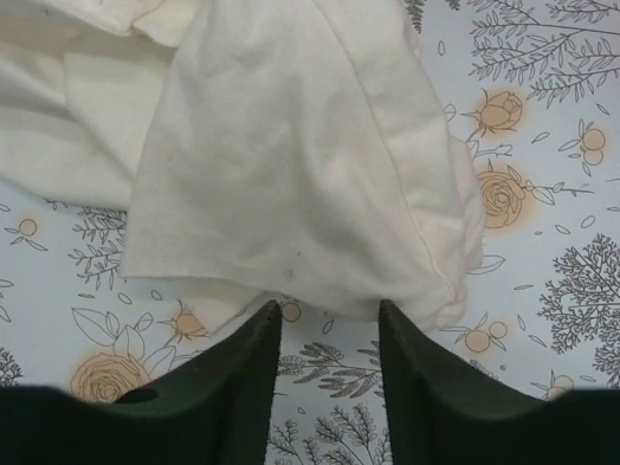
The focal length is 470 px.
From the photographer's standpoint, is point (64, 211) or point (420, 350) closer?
point (420, 350)

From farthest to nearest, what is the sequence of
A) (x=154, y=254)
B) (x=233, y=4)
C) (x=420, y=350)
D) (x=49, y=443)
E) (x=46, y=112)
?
(x=46, y=112) → (x=154, y=254) → (x=233, y=4) → (x=420, y=350) → (x=49, y=443)

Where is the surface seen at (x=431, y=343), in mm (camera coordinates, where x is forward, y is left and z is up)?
(104, -28, -25)

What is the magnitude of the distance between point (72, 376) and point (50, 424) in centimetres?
22.2

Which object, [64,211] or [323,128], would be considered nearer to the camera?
[323,128]

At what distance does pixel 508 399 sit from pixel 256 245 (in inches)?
4.70

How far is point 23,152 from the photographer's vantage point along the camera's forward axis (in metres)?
0.21

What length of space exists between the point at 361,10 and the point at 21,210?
0.18 m

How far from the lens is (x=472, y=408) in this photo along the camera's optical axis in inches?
2.53

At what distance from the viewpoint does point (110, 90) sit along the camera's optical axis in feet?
0.63

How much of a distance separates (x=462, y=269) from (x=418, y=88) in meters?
0.07

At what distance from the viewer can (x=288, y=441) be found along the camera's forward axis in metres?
0.22

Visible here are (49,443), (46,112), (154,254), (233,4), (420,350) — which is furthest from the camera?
(46,112)

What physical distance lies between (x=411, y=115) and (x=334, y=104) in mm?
28

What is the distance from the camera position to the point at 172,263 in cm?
18.6

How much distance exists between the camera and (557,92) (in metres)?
0.21

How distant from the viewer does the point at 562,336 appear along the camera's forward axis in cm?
21.0

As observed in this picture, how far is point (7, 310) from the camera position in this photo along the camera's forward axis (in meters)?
0.23

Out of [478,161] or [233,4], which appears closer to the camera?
[233,4]

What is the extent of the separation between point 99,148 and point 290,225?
3.81 inches

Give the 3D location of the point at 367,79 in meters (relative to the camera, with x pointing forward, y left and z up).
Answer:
(0.156, -0.019, 0.051)

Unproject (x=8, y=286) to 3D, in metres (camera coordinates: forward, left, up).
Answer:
(0.229, 0.145, -0.026)

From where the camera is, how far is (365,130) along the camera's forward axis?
0.16m
